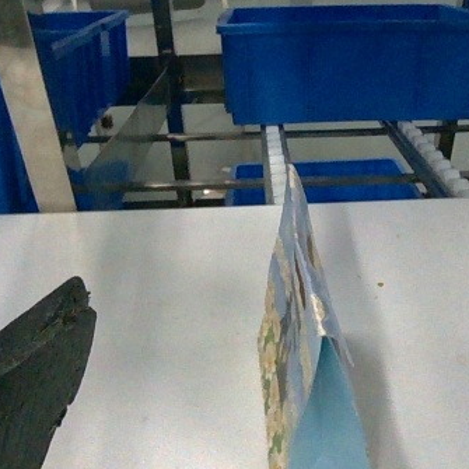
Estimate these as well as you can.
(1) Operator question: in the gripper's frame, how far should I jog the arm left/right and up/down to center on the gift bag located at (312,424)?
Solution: 0.8 cm to the right, 16.6 cm down
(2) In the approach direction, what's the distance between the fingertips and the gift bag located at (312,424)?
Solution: 9.2 cm
